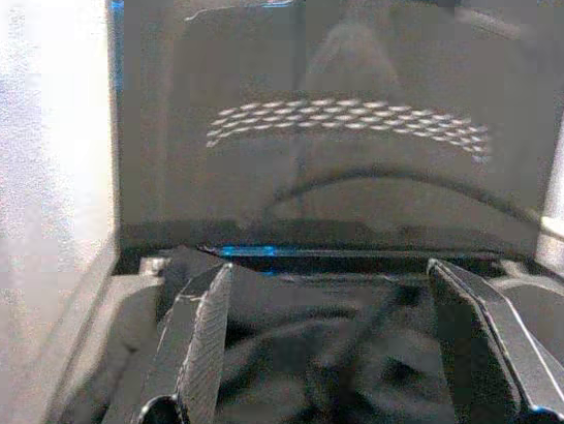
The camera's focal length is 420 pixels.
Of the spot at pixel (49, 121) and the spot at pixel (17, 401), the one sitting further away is the spot at pixel (49, 121).
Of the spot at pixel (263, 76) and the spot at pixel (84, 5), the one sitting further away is the spot at pixel (84, 5).
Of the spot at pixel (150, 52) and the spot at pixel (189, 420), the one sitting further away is the spot at pixel (150, 52).
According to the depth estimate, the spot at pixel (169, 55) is 36.7 cm from the camera.
